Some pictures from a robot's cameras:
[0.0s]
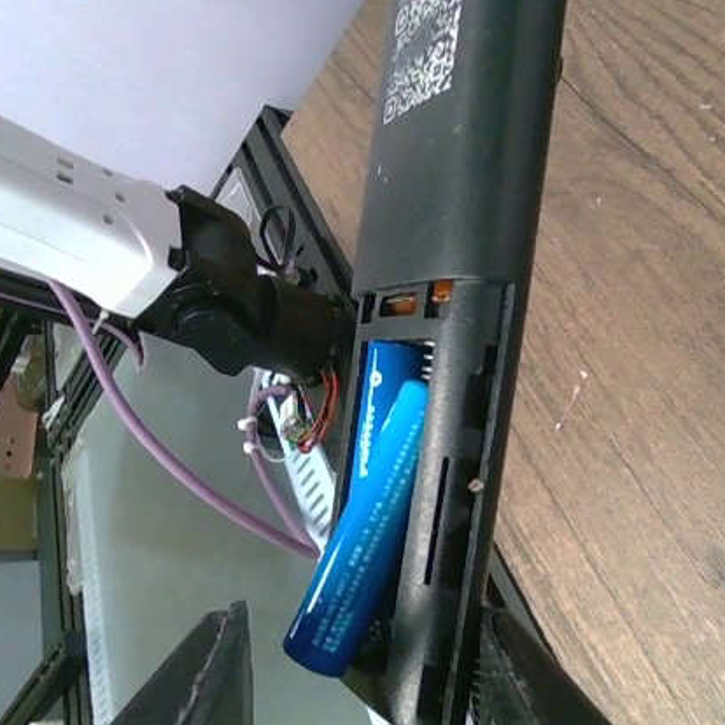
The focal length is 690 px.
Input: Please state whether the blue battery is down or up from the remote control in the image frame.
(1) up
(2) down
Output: 2
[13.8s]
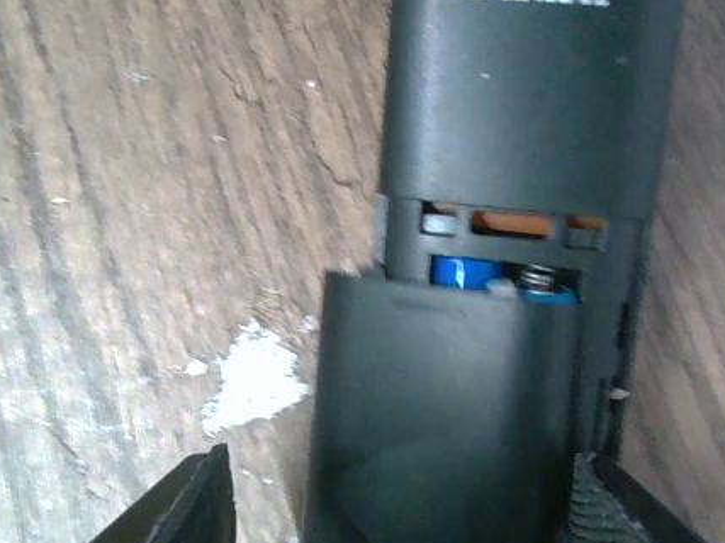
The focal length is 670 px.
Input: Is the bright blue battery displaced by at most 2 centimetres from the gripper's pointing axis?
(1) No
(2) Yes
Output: 1
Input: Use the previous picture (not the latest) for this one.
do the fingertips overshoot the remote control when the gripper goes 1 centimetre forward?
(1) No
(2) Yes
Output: 1
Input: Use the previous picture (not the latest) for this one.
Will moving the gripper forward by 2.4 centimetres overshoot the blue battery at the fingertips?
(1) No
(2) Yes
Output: 2
